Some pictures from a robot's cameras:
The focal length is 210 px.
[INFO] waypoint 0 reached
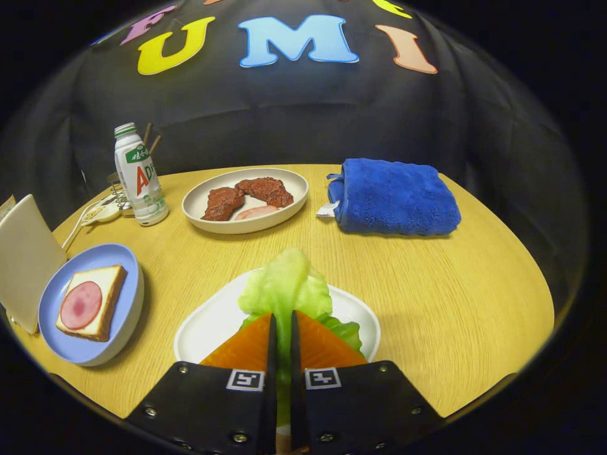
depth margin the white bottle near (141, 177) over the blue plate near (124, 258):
6 centimeters
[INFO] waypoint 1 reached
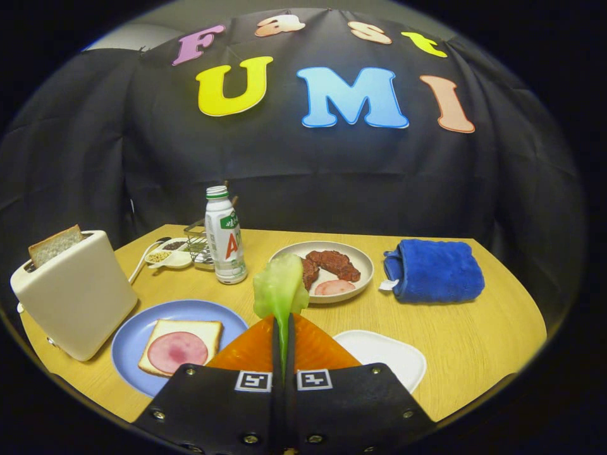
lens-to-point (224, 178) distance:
71 centimeters
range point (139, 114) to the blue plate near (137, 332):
106 centimeters
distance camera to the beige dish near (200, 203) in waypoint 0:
35 centimeters
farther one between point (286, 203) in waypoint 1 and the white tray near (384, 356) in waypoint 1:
point (286, 203) in waypoint 1
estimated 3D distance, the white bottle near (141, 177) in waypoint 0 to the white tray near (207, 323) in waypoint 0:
29 centimeters
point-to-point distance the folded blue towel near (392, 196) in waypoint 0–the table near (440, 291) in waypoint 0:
15 centimeters
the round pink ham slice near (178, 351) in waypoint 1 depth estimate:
17 centimeters
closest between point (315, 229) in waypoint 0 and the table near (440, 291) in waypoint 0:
the table near (440, 291) in waypoint 0
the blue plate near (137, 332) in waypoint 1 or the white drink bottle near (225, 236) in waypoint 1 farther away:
the white drink bottle
